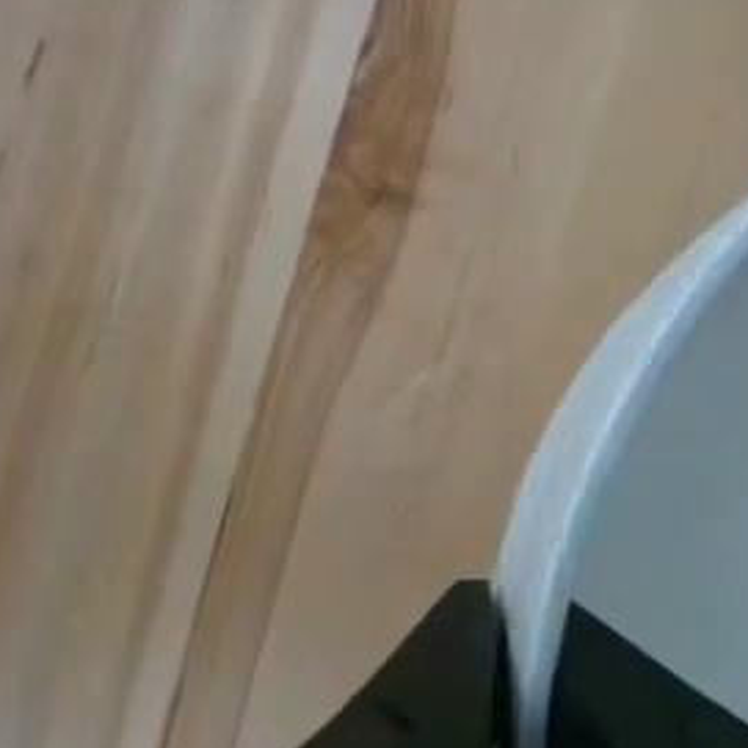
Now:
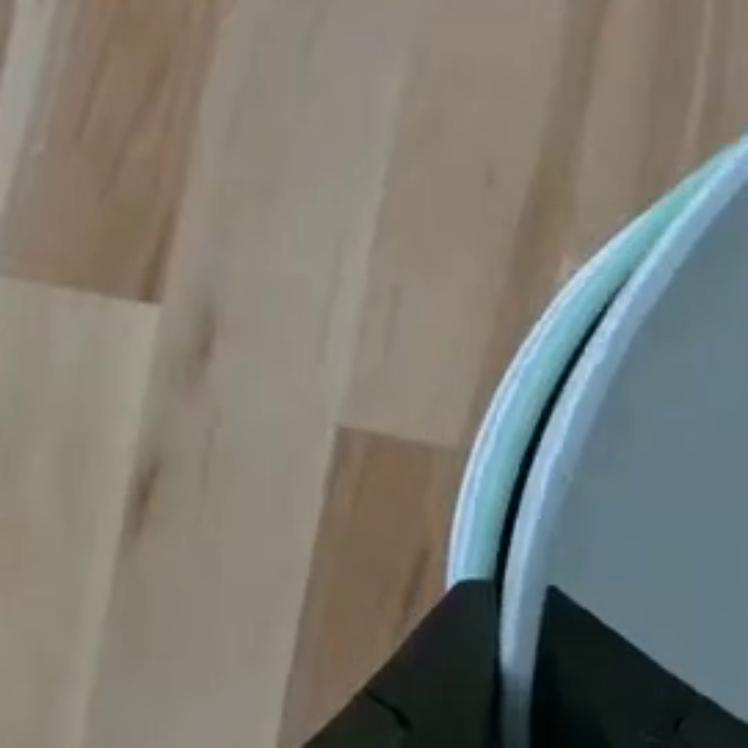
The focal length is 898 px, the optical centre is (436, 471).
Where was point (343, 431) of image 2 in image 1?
out of view
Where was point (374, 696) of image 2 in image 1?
on the gripper
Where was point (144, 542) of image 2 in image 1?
out of view
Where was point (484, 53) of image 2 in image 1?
out of view
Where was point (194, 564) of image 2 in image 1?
out of view
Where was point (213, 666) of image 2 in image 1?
out of view
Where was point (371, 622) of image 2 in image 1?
out of view
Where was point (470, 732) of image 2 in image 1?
on the gripper
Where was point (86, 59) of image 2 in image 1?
out of view
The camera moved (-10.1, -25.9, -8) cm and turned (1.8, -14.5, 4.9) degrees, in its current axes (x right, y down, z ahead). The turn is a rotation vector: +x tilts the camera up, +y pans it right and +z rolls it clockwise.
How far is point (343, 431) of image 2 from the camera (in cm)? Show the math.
In image 1: out of view, so can't triangulate
Depth by eye ≈ 20.5 cm
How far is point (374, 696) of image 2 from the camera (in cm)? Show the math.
In image 1: it moves with the camera, so can't triangulate
Depth by eye ≈ 7.5 cm
